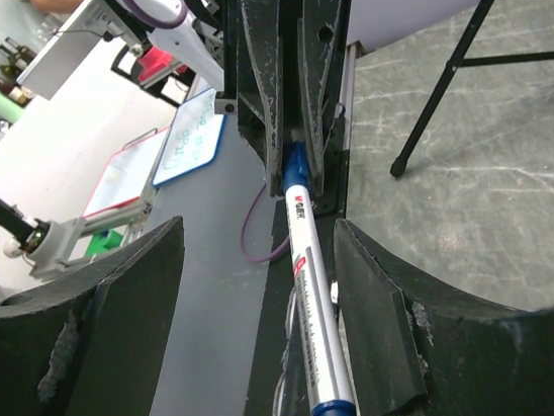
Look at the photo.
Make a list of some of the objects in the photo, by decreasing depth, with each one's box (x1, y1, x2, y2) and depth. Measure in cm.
red framed whiteboard: [82, 129, 168, 218], 136.7 cm
blue framed whiteboard: [153, 89, 225, 186], 96.4 cm
green plastic block: [85, 230, 123, 257], 94.1 cm

